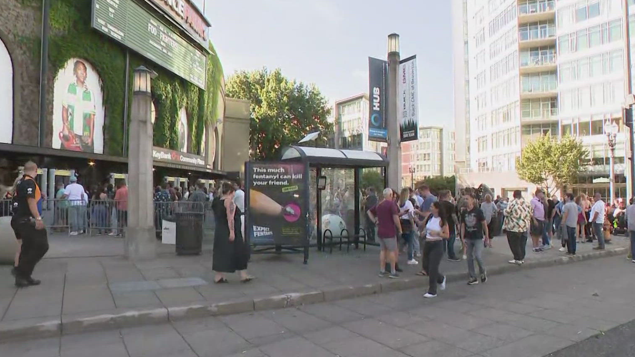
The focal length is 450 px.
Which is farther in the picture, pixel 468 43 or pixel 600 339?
pixel 468 43

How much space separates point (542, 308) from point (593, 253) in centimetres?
724

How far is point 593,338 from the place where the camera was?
5212 mm

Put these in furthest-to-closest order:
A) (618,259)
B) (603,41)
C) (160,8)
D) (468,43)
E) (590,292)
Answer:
(468,43) → (603,41) → (160,8) → (618,259) → (590,292)

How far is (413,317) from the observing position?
6200mm

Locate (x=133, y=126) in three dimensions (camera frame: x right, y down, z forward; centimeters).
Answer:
(-408, -116, 1011)

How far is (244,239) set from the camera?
28.3 feet

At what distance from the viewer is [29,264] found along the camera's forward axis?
7.16m

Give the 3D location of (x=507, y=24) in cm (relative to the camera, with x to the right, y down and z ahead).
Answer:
(2053, -1667, 4747)

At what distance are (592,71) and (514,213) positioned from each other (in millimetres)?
37095

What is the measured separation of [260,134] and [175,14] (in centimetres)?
2161

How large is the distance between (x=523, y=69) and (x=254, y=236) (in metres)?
43.2

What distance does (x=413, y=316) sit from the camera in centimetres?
625

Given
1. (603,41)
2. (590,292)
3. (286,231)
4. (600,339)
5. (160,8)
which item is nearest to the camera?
(600,339)

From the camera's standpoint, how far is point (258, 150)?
48.7 metres

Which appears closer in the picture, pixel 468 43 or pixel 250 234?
pixel 250 234

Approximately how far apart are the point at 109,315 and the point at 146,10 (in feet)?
69.2

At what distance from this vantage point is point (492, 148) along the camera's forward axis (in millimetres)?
50321

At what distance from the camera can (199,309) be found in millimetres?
6208

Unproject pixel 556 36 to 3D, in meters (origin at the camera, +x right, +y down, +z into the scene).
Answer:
(23.46, -13.95, 42.80)

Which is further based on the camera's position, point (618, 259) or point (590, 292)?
point (618, 259)

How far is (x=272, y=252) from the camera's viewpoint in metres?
10.3

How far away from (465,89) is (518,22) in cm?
1503
